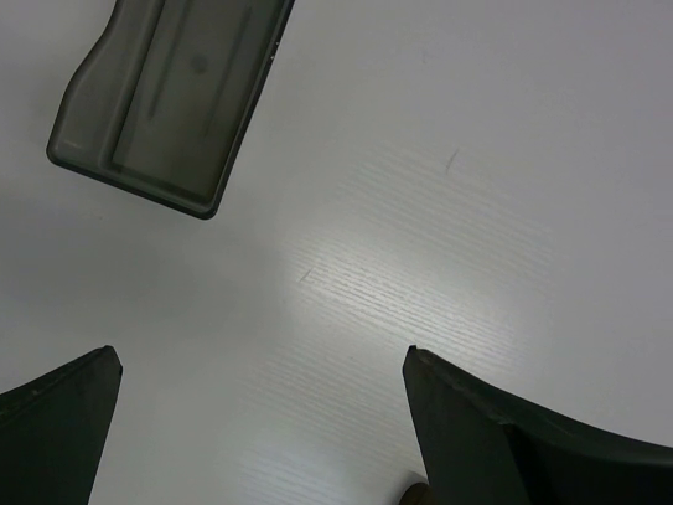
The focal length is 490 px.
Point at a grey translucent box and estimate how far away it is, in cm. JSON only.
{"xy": [172, 99], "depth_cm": 27.5}
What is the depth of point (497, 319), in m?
0.312
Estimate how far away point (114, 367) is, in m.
0.150
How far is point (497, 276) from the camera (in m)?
0.308
